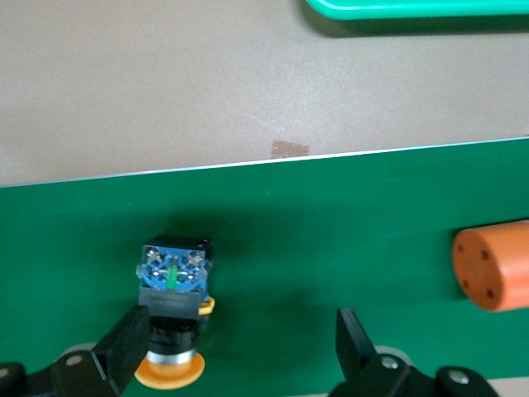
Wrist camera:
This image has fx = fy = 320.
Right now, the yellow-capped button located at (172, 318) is 37 millimeters from the gripper tips.
